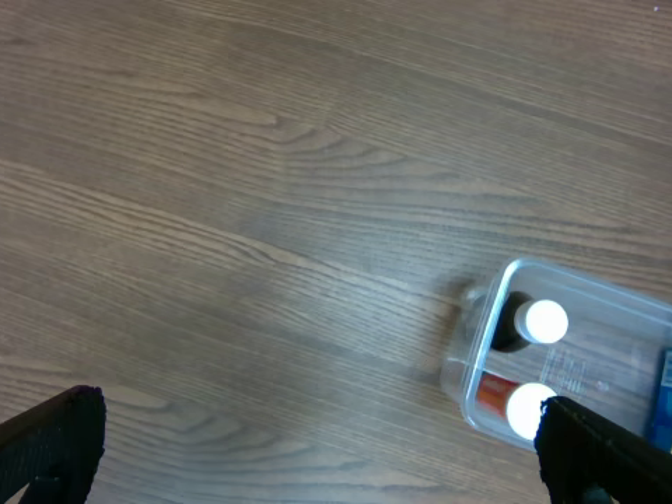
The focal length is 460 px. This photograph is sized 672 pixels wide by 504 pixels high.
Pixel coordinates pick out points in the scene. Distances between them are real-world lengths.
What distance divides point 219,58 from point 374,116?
0.16 m

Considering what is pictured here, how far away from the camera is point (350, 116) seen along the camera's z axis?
44.7 cm

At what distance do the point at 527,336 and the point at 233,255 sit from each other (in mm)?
256

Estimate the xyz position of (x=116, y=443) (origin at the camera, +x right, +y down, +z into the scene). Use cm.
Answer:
(-19.3, 16.8, 39.1)

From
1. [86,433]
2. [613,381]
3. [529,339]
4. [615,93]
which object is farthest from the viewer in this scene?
[615,93]

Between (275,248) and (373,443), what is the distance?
198 millimetres

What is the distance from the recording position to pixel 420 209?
0.44 metres

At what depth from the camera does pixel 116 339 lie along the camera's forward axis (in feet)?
1.32

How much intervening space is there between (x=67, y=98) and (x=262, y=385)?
1.086 ft

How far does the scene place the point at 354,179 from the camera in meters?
0.44

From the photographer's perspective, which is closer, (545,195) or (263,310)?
(263,310)

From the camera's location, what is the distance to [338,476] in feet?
1.32

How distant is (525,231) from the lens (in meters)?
0.45

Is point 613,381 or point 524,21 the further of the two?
point 524,21

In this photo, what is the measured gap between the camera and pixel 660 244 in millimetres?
456

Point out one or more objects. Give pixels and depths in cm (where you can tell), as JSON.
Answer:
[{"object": "bottles", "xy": [542, 322], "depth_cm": 32.1}, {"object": "container", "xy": [485, 343]}]

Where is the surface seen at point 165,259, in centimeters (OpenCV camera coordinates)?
(-15.8, 0.7, 41.5)

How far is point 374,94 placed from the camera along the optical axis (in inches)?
17.82
